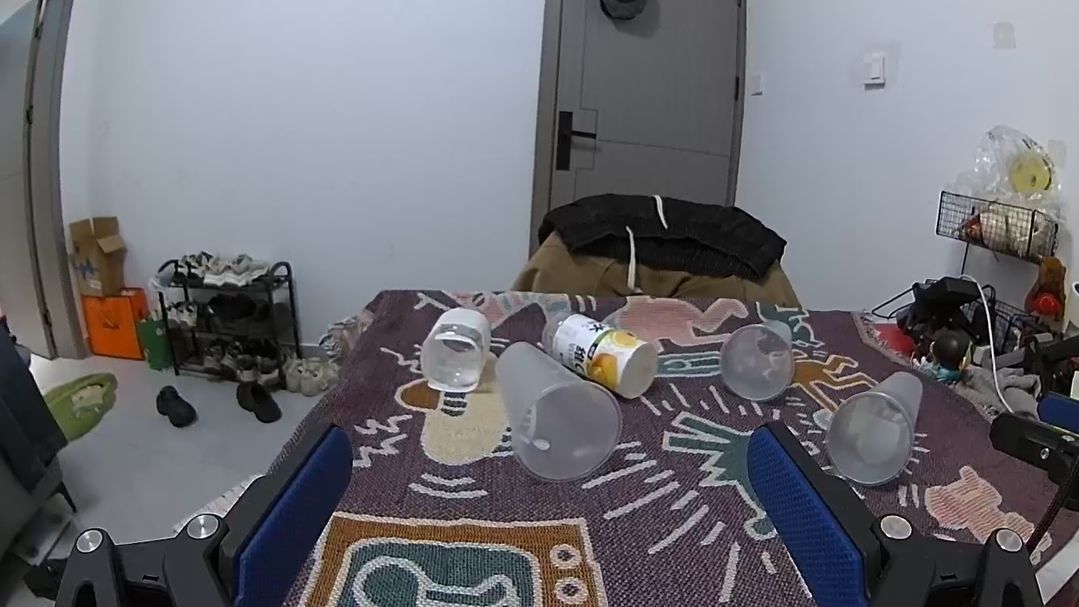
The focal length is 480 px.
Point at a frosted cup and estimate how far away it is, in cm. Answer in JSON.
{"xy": [561, 419], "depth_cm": 33.9}
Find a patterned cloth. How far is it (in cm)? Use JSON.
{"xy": [471, 604], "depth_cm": 22.6}
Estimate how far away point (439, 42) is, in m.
1.631
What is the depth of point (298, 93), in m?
1.609
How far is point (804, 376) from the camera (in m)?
0.535
